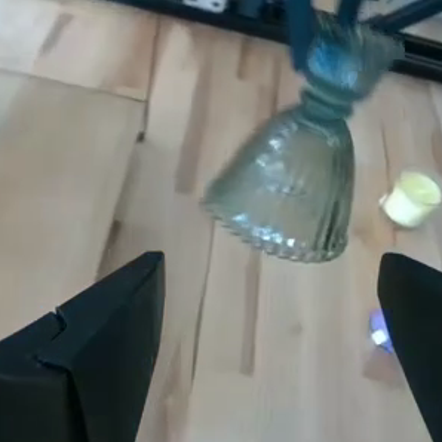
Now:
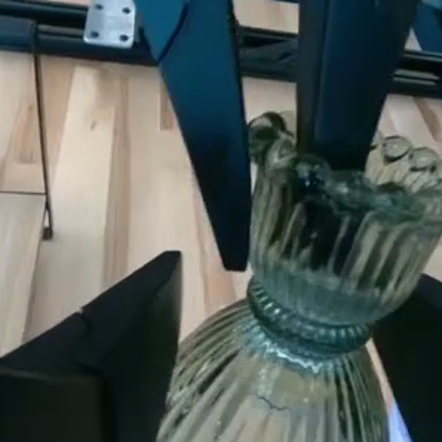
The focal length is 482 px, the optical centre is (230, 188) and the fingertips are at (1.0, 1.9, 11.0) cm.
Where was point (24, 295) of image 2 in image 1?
[125, 166]
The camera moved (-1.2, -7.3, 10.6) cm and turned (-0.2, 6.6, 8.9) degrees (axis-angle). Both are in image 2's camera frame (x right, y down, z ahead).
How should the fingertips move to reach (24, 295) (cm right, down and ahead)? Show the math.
In image 1: (125, 166)
Lens distortion: small
Corrected for the turn = (125, 166) rotated by (0.2, -6.6, -8.9) degrees = (63, 185)
Shift in y = 185 − 295 = -110 px
Pixels from centre = 185 − 188 = -3 px
Depth = (focal length × move down − pixels from centre × move ahead) / shift = (482 × (-7.3) − (-3) × 10.6) / (-110) = (-3518.6 − (-31.8)) / (-110) = -3486.8 / (-110) = 31.7 cm
Right of the camera ≈ -13.7 cm
Down from the camera ≈ 7.1 cm
From the fingertips = (right, down, depth) − fingertips = (-13.7, 7.1, 31.7) − (1.0, 1.9, 11.0) = (-14.7, 5.2, 20.7) cm
Between the fingers? no
